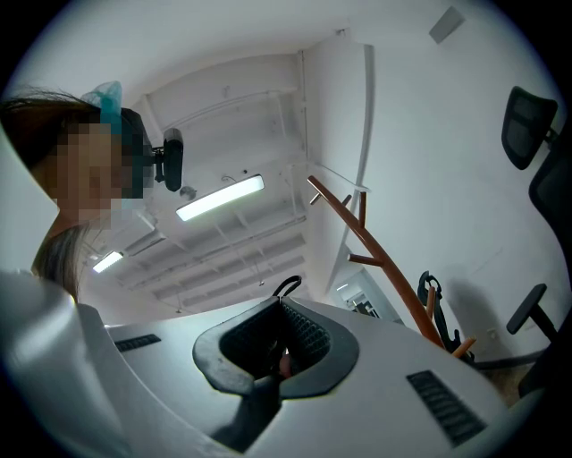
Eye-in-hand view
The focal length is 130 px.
In camera coordinates, pixel (374, 299) has a depth of three hundred sixty-three centimetres.
Seen from the camera, pixel (327, 144) lies at a depth of one hundred twenty-nine centimetres.
The depth of pixel (239, 195) is one hundred fifty-four centimetres.
From the camera's viewpoint, the closer of pixel (297, 125) and pixel (285, 199) is pixel (297, 125).
